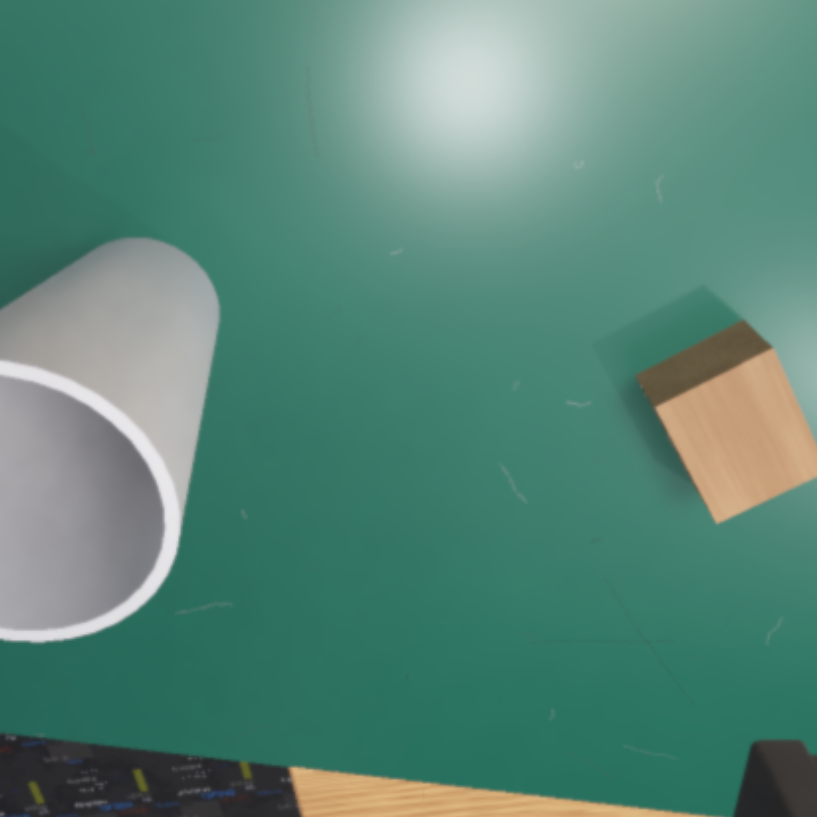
Looking at the image, how far left or right of the fingertips is the block, in centimeters? A rough figure will do. Answer: 12 centimeters right
Question for the scene: gripper goes 7 centimeters ahead in its facing direction — is the block still beyond it? True or false? Answer: true
Lateral offset, tool tip to the cup, in centimeters? A rough figure will do. Answer: 9 centimeters left
Tell me the distance from the viewpoint to the cup. I need it in centimeters. A rough figure will do. Answer: 23 centimeters
